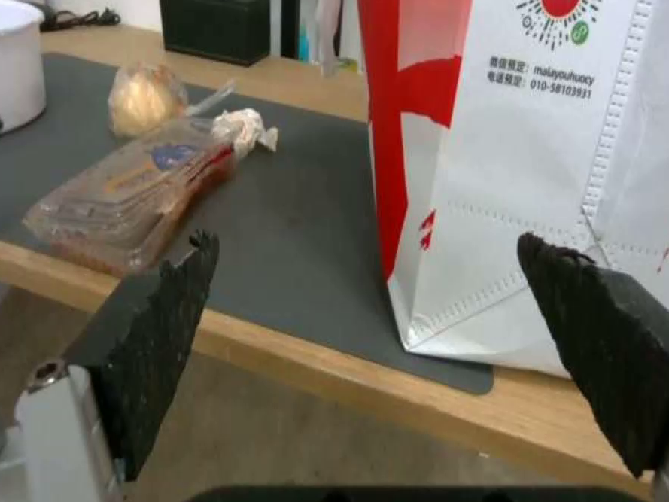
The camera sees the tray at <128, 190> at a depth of 361 mm.
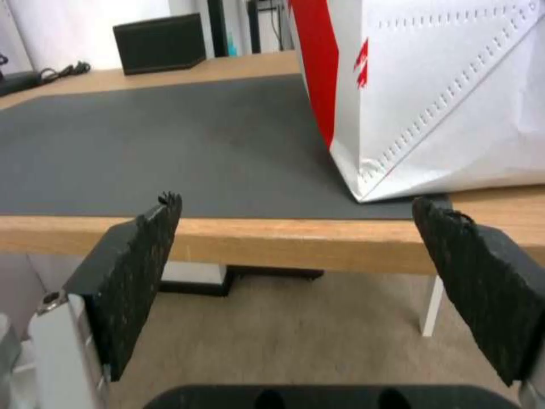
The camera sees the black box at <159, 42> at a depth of 719 mm.
